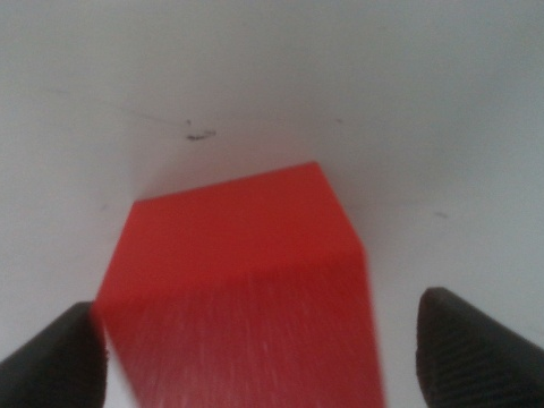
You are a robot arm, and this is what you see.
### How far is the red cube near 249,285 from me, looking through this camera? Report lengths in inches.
3.8 in.

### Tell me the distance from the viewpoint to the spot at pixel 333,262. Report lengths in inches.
3.8 in.

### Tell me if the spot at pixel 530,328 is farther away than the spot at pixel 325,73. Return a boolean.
True

